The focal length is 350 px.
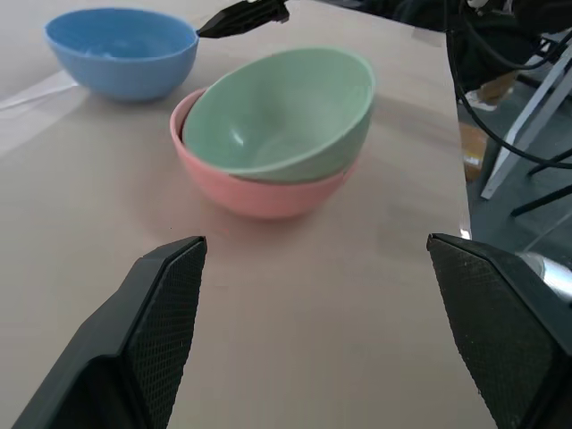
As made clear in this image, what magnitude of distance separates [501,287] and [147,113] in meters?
0.334

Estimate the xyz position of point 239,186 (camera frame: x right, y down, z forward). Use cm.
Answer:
(-2.6, -1.7, 20.1)

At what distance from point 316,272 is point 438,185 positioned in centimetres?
16.2

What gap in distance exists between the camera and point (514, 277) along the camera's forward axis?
2.70 inches

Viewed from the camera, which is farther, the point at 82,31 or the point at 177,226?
the point at 82,31

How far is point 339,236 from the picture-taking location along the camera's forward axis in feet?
0.836

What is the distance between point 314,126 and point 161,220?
5.47 inches

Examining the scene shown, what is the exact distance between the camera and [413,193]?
306 millimetres

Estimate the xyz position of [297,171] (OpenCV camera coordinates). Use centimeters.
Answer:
(0.6, -2.5, 19.7)

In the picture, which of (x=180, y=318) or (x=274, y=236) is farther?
(x=274, y=236)

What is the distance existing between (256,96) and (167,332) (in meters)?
0.246

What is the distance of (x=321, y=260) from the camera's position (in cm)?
23.6

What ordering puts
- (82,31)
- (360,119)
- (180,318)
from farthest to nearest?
(82,31), (360,119), (180,318)

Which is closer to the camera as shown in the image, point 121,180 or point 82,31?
point 121,180

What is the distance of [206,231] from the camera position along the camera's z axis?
240 millimetres

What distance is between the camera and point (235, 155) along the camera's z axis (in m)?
0.280

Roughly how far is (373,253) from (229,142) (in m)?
0.139

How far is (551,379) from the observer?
0.188 feet

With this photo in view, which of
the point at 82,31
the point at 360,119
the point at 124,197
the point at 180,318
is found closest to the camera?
the point at 180,318

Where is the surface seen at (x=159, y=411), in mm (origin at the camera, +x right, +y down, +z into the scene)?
(-24, 37, 66)

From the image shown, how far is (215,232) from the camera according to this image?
0.240 m

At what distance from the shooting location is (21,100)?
31.9cm

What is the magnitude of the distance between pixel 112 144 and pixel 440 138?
1.067ft
